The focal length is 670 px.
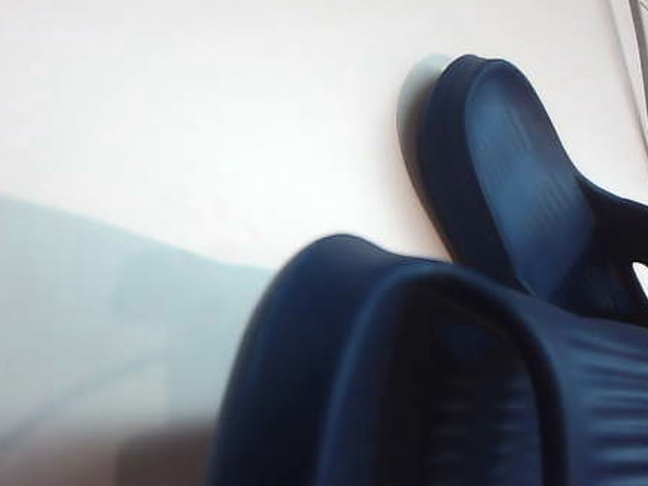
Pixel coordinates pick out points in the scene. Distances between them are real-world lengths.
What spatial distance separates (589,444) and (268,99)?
0.622 ft

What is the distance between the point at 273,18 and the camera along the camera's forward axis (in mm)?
273

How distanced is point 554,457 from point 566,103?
0.364 meters

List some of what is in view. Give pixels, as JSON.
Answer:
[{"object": "raised slipper", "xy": [474, 472]}]

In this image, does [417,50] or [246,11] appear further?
[417,50]

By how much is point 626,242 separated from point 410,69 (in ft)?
0.520

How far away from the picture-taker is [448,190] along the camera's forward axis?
312 millimetres

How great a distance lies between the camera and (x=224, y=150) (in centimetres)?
24.7

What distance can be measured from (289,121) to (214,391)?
4.38 inches

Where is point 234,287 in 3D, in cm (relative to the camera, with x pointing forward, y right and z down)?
(24.0, -3.2, 1.6)

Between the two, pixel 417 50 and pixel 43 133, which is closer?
pixel 43 133

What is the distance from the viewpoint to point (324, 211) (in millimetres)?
277

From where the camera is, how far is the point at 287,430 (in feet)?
0.313

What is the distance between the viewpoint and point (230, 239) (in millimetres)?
243

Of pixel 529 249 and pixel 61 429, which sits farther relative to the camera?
pixel 529 249

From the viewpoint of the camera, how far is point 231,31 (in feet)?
0.846

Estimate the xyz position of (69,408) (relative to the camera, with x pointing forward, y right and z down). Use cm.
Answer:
(19.4, -7.4, 4.8)

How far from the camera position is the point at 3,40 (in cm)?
19.8
